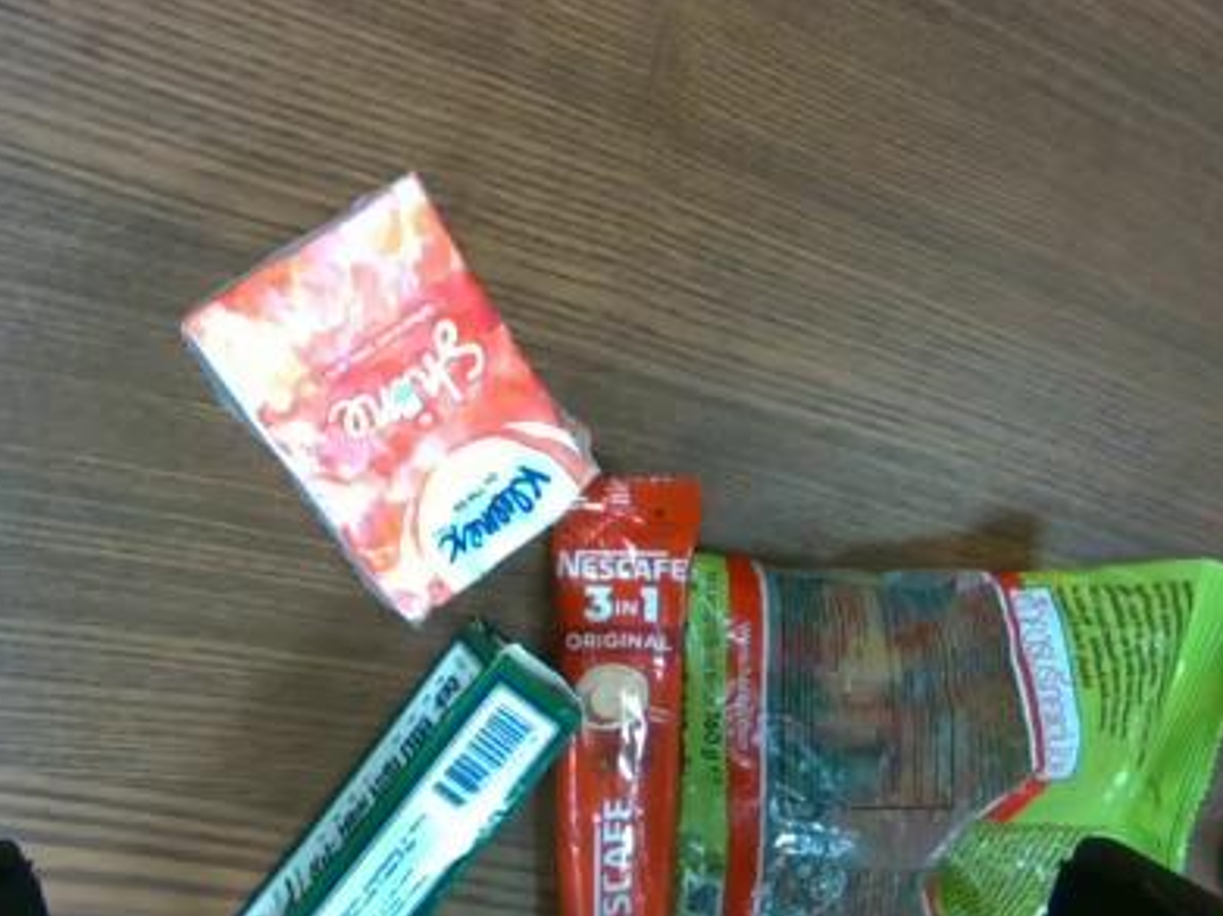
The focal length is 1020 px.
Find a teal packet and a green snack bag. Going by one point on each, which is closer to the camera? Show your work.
Teal packet: pixel (408, 820), depth ≈ 20.8 cm
Green snack bag: pixel (1136, 633), depth ≈ 25.9 cm
Comparison: 20.8 < 25.9
Closer to the camera: teal packet
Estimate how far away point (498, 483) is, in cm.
20.4
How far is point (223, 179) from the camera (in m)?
0.204
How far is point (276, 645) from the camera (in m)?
0.225
